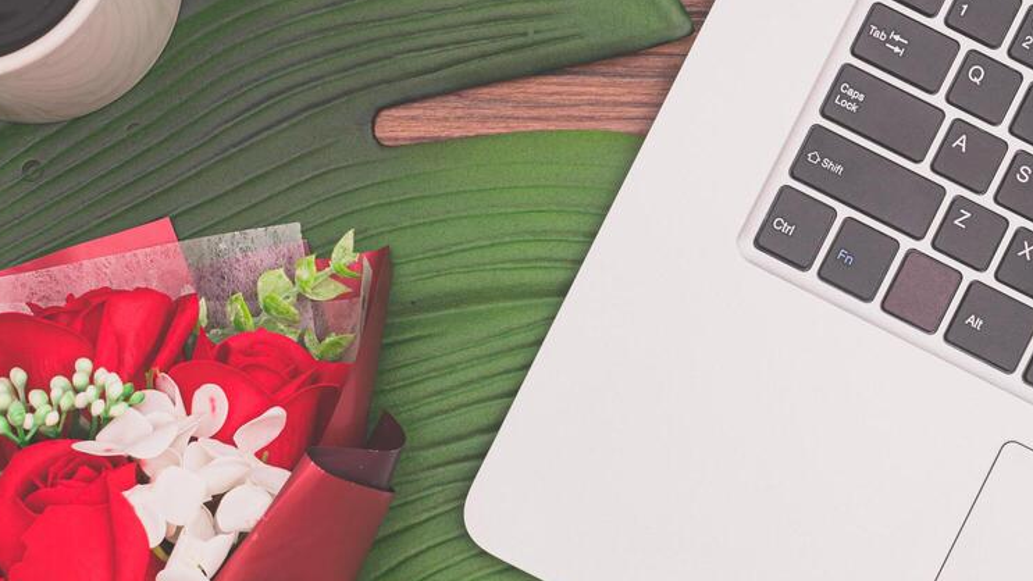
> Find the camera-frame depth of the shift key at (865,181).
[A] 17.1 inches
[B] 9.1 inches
A
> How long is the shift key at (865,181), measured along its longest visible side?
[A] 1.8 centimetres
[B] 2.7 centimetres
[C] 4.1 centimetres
C
